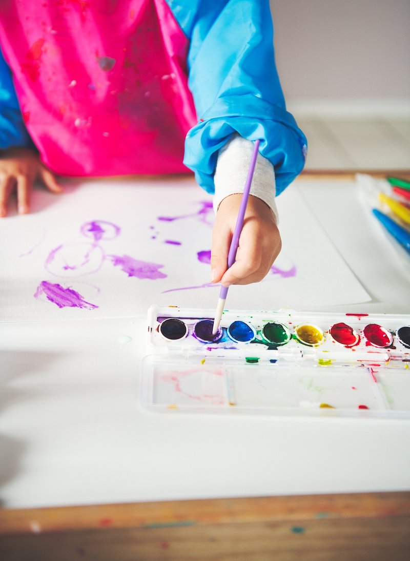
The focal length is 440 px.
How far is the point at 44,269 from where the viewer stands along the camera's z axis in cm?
48

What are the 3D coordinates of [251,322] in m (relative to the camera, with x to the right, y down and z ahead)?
(0.04, 0.04, 0.41)

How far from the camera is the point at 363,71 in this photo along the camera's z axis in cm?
79

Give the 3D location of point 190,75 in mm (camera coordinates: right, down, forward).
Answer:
(-19, -261, 558)

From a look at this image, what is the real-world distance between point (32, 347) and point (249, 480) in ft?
0.72

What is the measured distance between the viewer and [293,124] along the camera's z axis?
0.46 meters

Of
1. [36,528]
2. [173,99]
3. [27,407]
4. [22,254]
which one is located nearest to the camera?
[36,528]

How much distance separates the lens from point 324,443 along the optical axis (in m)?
0.34

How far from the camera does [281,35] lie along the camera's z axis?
734 millimetres

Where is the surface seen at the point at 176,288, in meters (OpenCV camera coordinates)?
(-0.03, 0.01, 0.47)

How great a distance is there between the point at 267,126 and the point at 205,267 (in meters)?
0.17

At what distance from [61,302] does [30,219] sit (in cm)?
17

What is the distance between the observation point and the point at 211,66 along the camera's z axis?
50 cm

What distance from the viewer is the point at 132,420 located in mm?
339

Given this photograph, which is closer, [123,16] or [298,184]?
[123,16]

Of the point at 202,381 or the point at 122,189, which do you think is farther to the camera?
the point at 122,189

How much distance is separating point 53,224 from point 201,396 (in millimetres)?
312

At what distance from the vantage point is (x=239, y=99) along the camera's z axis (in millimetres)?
455

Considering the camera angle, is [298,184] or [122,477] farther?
[298,184]

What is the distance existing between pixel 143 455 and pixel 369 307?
0.28 m

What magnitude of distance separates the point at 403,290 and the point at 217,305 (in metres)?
0.23

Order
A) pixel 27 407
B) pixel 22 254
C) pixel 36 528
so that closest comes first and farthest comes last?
pixel 36 528 → pixel 27 407 → pixel 22 254

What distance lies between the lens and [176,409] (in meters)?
0.35
